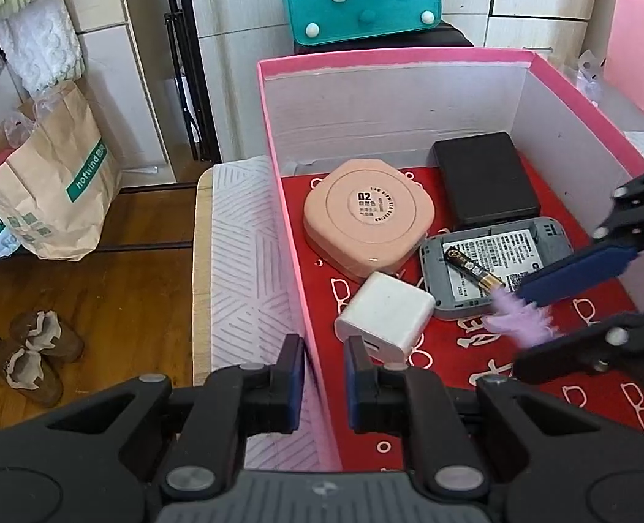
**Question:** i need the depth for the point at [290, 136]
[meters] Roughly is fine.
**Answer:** 0.31m

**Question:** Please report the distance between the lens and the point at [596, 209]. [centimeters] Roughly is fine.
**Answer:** 27cm

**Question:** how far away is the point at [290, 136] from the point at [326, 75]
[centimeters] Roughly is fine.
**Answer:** 5cm

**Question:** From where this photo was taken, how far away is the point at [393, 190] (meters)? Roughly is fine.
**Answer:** 0.29m

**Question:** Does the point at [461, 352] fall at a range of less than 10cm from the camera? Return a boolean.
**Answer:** false

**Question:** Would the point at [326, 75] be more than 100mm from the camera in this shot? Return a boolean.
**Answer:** true

